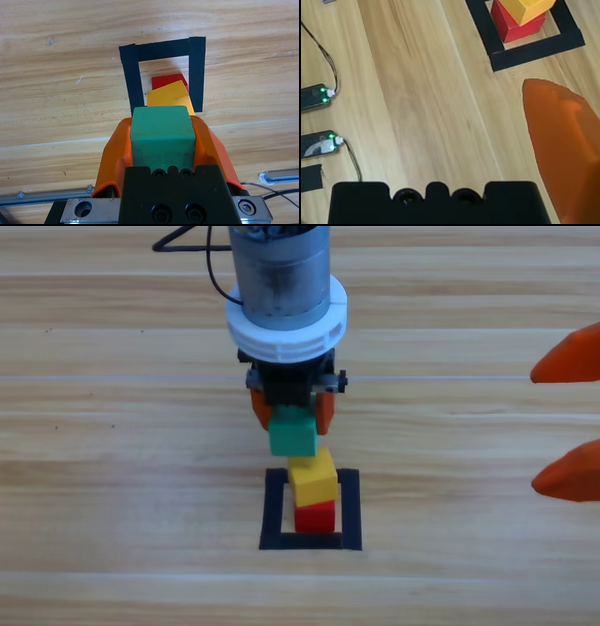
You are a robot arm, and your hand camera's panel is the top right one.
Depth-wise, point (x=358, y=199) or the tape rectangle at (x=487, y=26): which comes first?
Pretty sure it's point (x=358, y=199).
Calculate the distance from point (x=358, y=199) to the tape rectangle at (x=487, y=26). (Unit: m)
Around 0.391 m, point to point.
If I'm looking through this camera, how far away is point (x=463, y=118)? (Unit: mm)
427 mm or so.
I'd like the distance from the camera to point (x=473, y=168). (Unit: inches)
16.4 in, roughly.
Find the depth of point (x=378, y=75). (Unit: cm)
The depth is 43.5 cm.
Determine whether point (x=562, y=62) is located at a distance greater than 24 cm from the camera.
yes
